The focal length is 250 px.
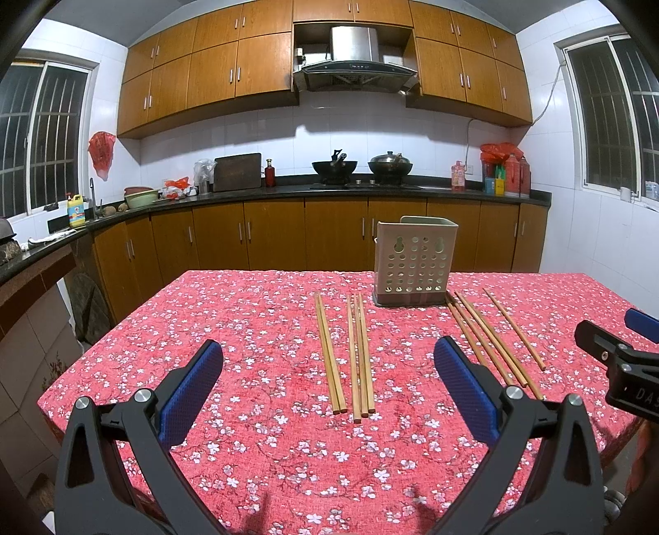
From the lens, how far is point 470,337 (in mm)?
311

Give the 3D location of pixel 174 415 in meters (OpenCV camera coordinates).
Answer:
(-0.053, 0.051, 0.064)

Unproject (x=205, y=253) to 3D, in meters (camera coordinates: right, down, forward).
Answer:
(-0.828, -0.092, 1.565)

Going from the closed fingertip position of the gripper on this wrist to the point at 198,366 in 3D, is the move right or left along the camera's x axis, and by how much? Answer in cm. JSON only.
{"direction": "left", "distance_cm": 5.3}

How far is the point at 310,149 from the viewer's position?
1878 mm

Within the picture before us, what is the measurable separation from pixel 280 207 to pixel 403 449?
1442 mm

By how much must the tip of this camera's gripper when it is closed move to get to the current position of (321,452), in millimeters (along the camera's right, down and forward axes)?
(-6, 123, 43)

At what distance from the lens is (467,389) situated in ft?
0.255

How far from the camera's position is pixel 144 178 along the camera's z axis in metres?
1.903

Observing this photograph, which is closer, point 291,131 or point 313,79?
point 313,79

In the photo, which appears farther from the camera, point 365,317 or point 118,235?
point 118,235

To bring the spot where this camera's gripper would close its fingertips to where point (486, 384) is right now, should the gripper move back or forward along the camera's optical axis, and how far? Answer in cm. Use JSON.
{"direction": "back", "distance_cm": 5.9}

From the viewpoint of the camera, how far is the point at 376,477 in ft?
0.483

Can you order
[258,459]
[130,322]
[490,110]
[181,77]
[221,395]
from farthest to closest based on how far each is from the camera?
1. [490,110]
2. [181,77]
3. [130,322]
4. [221,395]
5. [258,459]

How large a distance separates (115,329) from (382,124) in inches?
83.50

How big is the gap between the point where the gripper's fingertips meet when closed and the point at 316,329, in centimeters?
23.7

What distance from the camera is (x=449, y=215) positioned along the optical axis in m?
1.492

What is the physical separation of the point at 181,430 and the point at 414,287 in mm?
395

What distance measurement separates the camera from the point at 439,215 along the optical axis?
1492 mm

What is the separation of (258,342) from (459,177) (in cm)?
210.1

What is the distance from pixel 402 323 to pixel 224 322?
27.6 cm

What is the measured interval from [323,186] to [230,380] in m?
1.529

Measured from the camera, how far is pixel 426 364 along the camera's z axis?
0.912 feet

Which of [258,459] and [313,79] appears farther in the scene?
[313,79]

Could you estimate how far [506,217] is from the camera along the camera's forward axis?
1.482 meters

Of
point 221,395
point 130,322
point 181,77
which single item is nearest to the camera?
point 221,395

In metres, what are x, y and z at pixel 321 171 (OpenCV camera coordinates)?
(-0.049, -0.647, 1.639)
